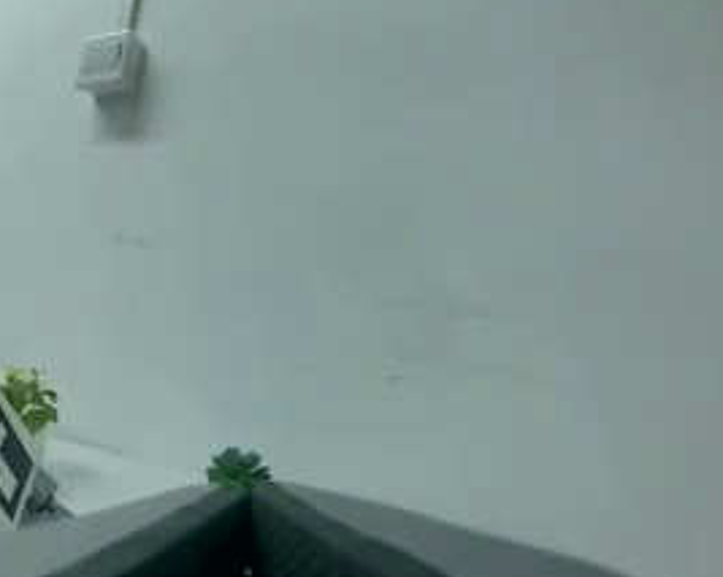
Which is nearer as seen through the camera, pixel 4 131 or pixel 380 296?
pixel 380 296

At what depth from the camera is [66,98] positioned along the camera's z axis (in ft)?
1.678

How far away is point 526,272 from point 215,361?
389 millimetres

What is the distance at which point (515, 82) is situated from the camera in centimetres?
47.0

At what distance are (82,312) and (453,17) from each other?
0.657 meters

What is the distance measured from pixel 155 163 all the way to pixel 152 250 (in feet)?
0.407

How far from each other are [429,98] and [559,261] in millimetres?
241

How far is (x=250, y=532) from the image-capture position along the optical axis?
9.7 centimetres

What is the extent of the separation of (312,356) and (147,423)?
257 millimetres

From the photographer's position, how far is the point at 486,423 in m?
0.470

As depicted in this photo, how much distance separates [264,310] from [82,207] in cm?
32.9

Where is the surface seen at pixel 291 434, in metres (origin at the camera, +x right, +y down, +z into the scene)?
(-0.081, 0.181, 0.485)

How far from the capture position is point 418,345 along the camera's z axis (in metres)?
0.477

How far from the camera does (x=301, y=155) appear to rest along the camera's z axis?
487 mm

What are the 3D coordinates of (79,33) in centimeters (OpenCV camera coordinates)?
(-45.3, -44.0, 51.0)

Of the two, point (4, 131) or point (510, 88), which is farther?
point (4, 131)

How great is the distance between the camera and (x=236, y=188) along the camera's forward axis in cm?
49.2

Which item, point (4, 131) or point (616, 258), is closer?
point (616, 258)

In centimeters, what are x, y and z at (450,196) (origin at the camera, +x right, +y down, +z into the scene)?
(10.5, -10.5, 47.5)

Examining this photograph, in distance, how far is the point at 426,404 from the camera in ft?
1.558

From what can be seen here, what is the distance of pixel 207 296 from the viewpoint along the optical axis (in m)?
0.494
